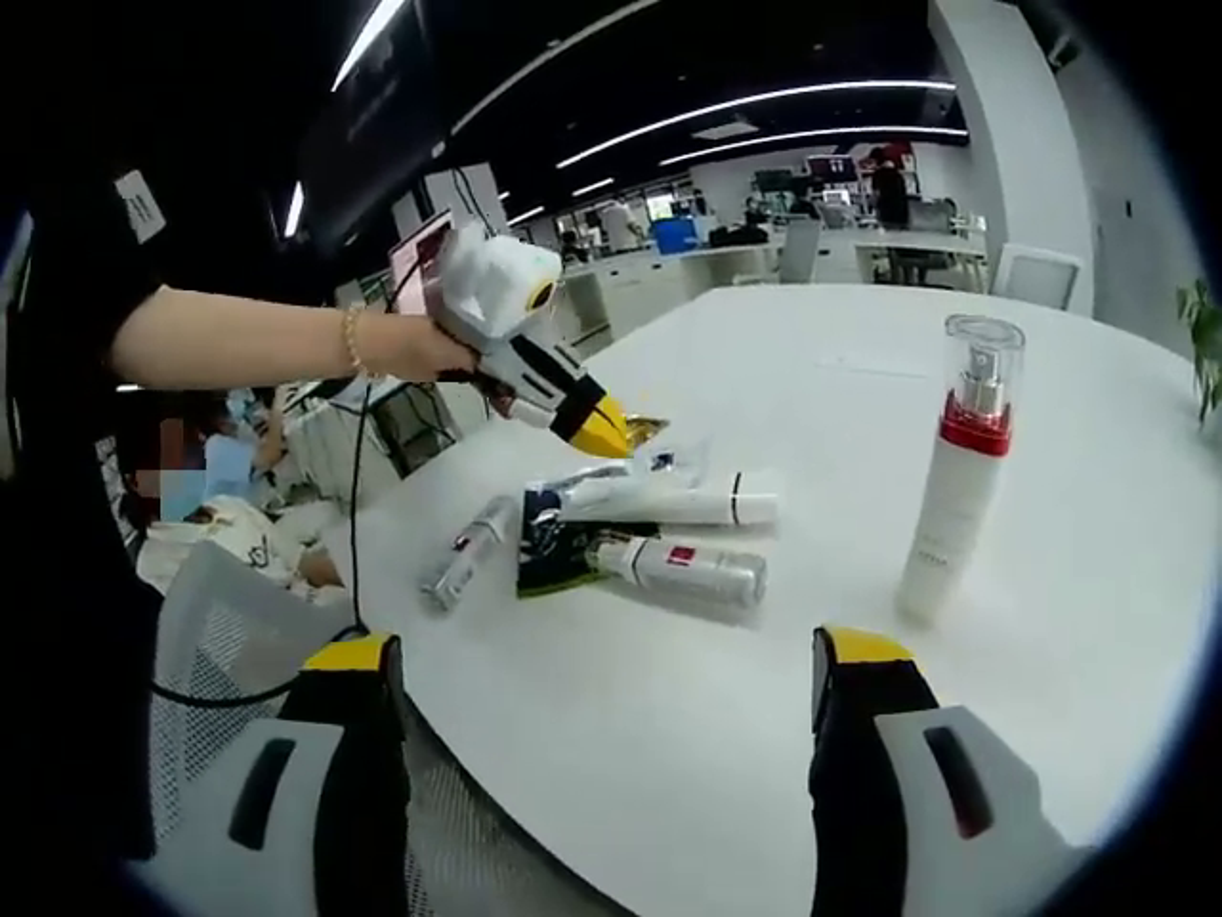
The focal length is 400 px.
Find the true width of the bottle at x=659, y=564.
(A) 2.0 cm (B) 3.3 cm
(B)

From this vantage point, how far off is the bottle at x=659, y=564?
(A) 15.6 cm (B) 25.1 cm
(B)

